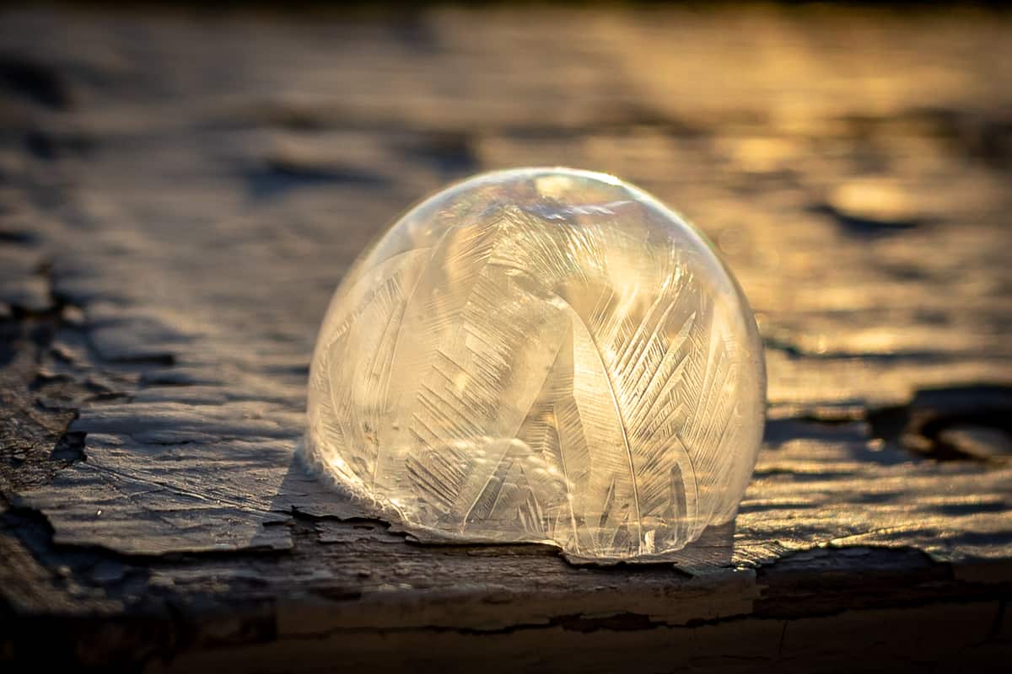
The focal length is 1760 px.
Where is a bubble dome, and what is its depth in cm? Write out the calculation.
Pixel: (540, 370)
Edge pixels: (318, 350), (763, 390)
Size in the image = √((763 − 318)² + (390 − 350)²) = 447 px
True size ≈ 5.0 cm
Distance = focal length × true size / size in the image = 1760 × 5.0 / 447 = 19.7 cm
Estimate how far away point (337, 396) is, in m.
0.206
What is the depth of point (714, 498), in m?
0.204
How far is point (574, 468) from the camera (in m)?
0.194
